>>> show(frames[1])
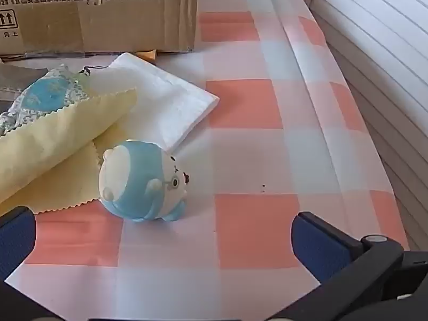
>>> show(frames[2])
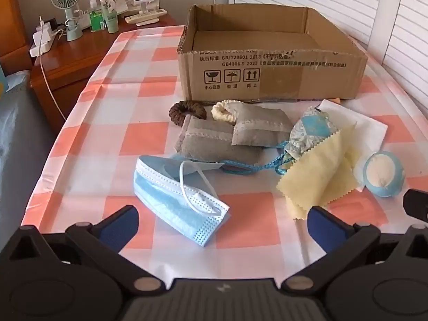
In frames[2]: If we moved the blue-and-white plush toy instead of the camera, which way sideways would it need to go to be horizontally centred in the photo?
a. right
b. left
b
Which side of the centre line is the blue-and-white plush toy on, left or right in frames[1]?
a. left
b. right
a
